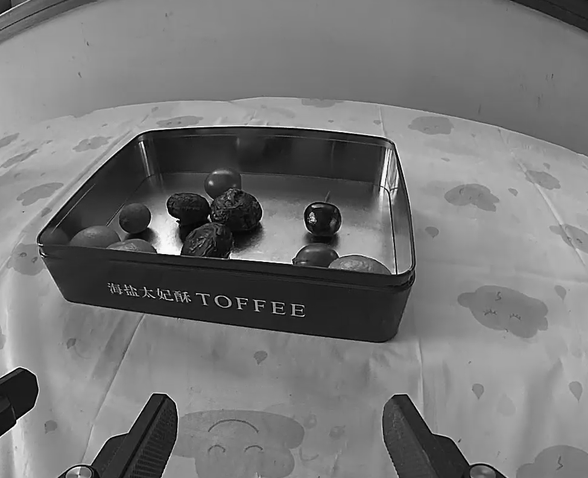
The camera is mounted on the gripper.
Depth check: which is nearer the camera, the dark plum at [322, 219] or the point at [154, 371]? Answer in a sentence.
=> Checking the dark plum at [322, 219] against the point at [154, 371], the one with less depth is the point at [154, 371].
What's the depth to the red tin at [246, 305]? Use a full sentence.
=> The distance between the camera and the red tin at [246, 305] comes out to 20.0 centimetres.
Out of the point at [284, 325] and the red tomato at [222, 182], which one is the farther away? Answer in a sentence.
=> Of the point at [284, 325] and the red tomato at [222, 182], the one sitting further away is the red tomato at [222, 182].
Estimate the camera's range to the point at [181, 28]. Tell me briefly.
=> The depth at the point at [181, 28] is 59.4 centimetres.
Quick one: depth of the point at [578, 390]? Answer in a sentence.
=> The estimated depth of the point at [578, 390] from the camera is 17.0 centimetres.
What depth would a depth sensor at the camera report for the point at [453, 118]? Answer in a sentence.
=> The distance from the camera to the point at [453, 118] is 49.4 centimetres.
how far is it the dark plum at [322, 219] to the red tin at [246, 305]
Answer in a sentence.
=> Between the dark plum at [322, 219] and the red tin at [246, 305], the distance is 9.6 centimetres.
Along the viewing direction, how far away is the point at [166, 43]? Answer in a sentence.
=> The distance from the camera to the point at [166, 43] is 61.3 centimetres.
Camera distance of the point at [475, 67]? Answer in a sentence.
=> The estimated depth of the point at [475, 67] from the camera is 55.3 centimetres.
